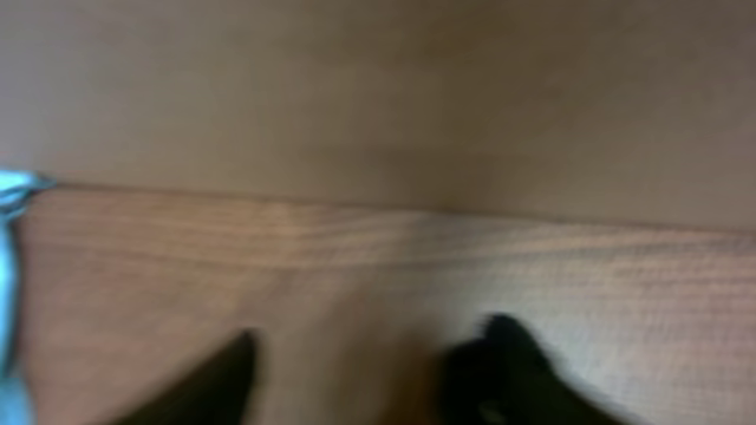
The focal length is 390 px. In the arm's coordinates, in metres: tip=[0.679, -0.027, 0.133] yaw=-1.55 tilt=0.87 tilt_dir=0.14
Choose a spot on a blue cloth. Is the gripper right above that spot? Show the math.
Blue cloth: pixel (21, 183)
Going straight down, the gripper lands at: (409, 366)
Error right in the picture ≈ -0.279 m
Error up in the picture ≈ 0.120 m
Picture right, in the arm's axes = (cos(yaw), sin(yaw)) = (cos(-1.55), sin(-1.55)) = (0.021, -1.000)
Picture up, in the arm's axes = (-sin(yaw), cos(yaw)) = (1.000, 0.021)
Move = error right · picture right + error up · picture up = -0.279 · (0.021, -1.000) + 0.120 · (1.000, 0.021) = (0.114, 0.282) m
Target = tip + move = (0.679, -0.027) + (0.114, 0.282) = (0.793, 0.255) m
Distance to move = √(0.114² + 0.282²) = 0.304 m
Lined up (within 0.02 m)? 0.304 ≥ 0.02, so no
